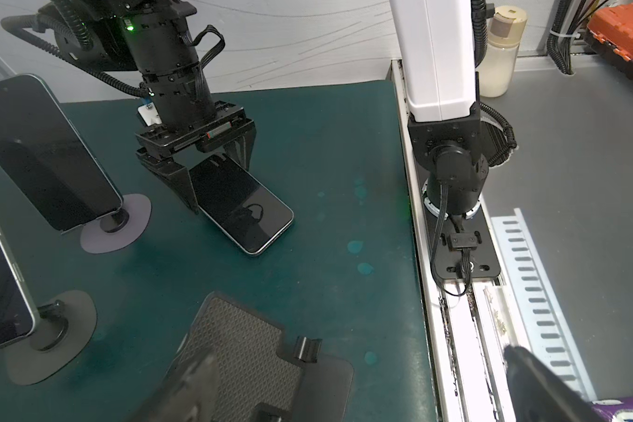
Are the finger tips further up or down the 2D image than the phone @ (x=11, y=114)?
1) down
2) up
1
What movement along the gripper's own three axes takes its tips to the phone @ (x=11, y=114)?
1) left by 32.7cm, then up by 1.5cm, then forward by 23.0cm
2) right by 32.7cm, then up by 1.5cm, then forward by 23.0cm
1
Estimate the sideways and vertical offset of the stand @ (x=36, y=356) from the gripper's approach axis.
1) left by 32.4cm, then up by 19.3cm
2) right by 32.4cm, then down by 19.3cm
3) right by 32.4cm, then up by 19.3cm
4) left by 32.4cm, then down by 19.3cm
4
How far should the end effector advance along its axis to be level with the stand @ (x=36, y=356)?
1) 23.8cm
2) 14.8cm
2
